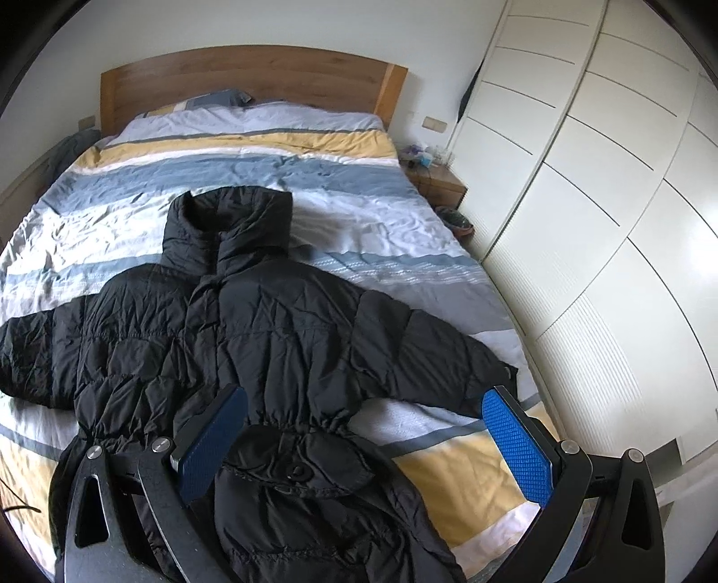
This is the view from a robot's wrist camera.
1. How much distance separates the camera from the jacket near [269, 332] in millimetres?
421 mm
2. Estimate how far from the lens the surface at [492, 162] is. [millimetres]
1335 mm
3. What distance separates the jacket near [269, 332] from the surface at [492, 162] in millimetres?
1555 mm
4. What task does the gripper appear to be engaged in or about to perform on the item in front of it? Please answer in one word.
Folding
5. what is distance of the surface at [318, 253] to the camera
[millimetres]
614 mm
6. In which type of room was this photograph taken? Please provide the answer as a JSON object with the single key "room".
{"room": "bedroom"}
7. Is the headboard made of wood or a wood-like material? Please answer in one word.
Yes
